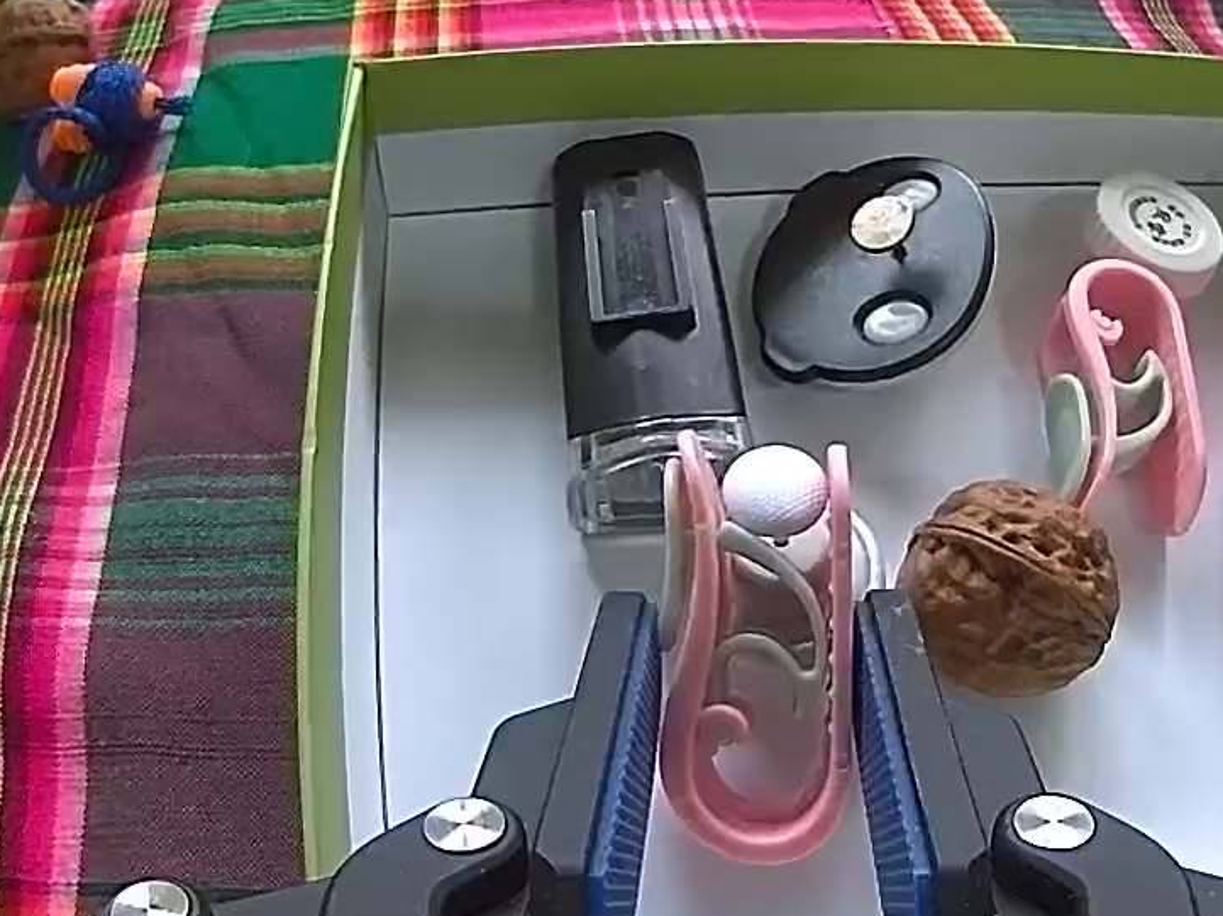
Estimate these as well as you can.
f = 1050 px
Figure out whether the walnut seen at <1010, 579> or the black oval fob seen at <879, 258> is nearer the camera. The walnut
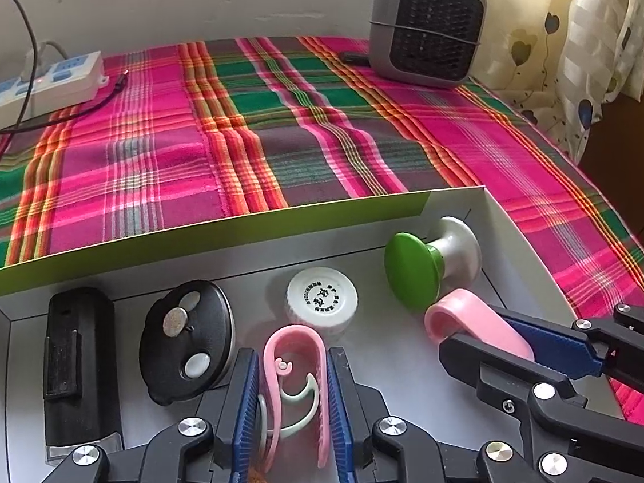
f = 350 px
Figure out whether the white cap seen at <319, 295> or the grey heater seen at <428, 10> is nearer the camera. The white cap
